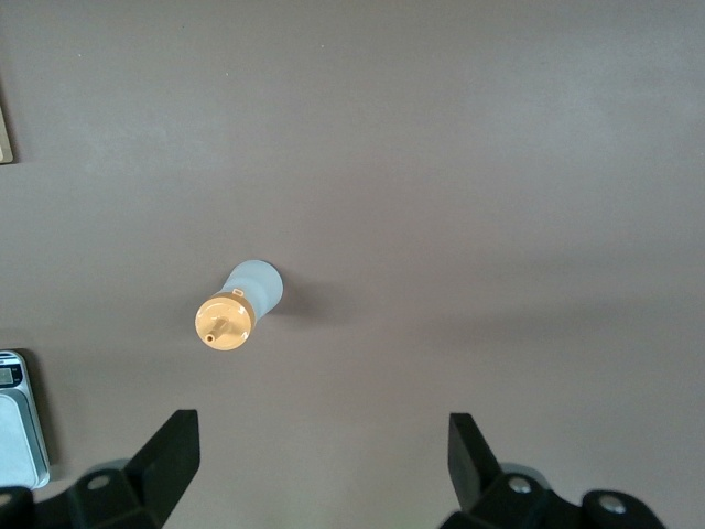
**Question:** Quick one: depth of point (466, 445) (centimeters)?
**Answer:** 12.4 cm

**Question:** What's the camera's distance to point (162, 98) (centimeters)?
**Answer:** 51.2 cm

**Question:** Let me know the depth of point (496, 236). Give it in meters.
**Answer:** 0.541 m

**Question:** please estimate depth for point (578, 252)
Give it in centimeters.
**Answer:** 54.4 cm

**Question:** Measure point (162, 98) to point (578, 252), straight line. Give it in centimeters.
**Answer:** 55.3 cm

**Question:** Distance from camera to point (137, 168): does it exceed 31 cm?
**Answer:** yes

